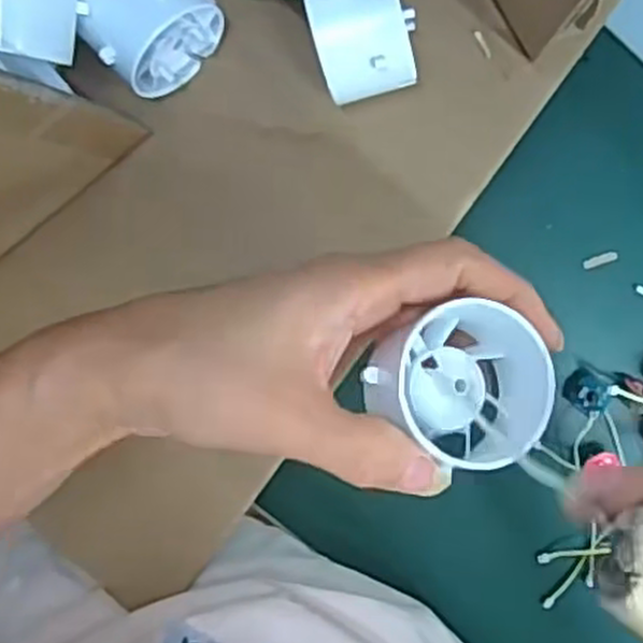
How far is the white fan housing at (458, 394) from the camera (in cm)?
26.5
